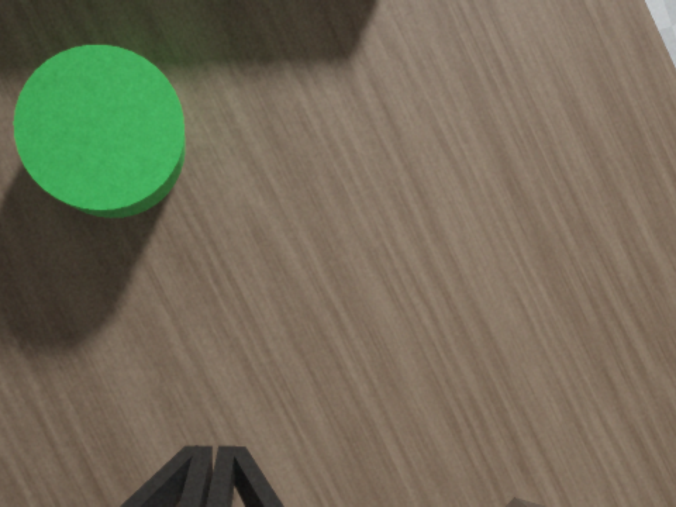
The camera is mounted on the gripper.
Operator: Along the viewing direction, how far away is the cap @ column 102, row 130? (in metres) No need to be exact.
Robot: 0.09
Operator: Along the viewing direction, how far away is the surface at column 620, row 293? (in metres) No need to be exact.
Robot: 0.12
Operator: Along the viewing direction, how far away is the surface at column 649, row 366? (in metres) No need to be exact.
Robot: 0.12
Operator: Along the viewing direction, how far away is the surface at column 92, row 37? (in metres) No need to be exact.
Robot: 0.10
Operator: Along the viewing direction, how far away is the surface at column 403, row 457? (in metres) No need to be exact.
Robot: 0.11
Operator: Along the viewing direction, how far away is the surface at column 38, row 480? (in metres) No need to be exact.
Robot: 0.10
